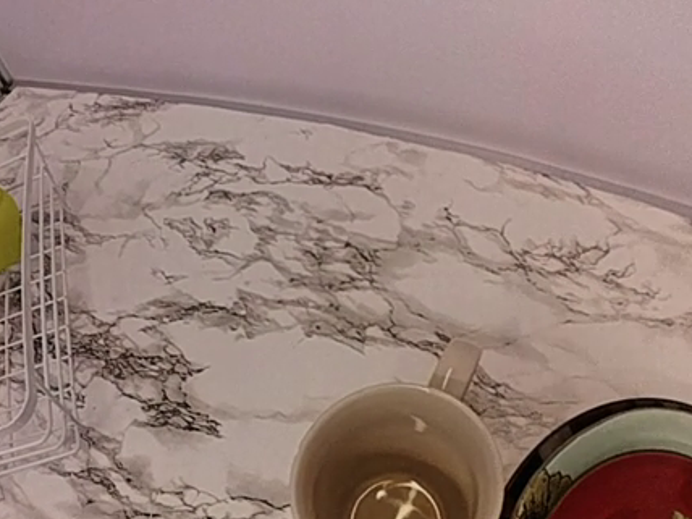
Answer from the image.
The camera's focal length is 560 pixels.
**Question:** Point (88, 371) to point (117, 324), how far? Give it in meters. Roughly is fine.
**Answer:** about 0.05 m

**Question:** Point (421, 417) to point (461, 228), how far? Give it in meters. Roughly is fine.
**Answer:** about 0.24 m

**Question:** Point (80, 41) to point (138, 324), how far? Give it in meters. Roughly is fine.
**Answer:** about 0.41 m

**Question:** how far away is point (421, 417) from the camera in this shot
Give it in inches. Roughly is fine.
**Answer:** about 10 in

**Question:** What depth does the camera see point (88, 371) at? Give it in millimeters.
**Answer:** about 417 mm

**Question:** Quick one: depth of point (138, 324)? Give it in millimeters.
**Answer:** about 440 mm

